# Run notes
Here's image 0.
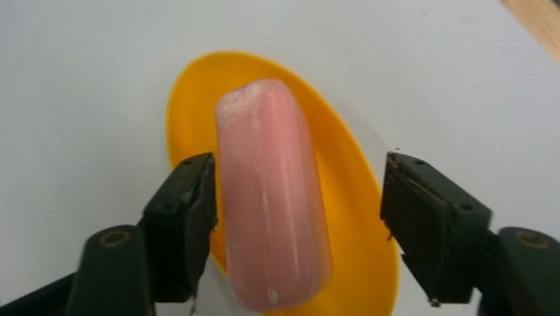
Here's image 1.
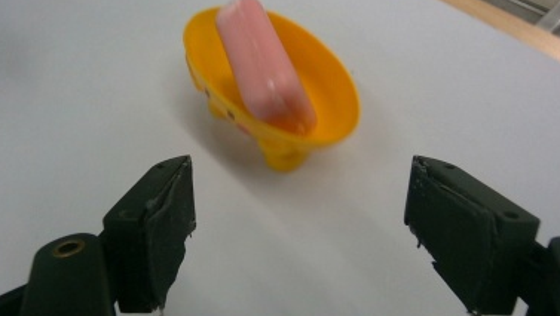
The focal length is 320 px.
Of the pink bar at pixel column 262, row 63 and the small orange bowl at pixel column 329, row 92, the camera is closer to the pink bar.
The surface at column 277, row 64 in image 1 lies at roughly 0.159 metres from the camera.
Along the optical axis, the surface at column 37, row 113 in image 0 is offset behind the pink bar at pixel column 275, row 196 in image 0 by 0.083 metres.
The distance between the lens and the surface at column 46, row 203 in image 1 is 0.204 metres.
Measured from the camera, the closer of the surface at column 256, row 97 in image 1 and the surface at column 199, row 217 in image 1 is the surface at column 256, row 97 in image 1.
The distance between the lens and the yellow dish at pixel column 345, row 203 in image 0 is 0.143 metres.
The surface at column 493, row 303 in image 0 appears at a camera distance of 0.064 metres.
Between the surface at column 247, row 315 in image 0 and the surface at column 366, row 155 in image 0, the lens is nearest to the surface at column 247, row 315 in image 0.
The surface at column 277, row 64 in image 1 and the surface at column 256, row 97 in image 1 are 0.019 metres apart.
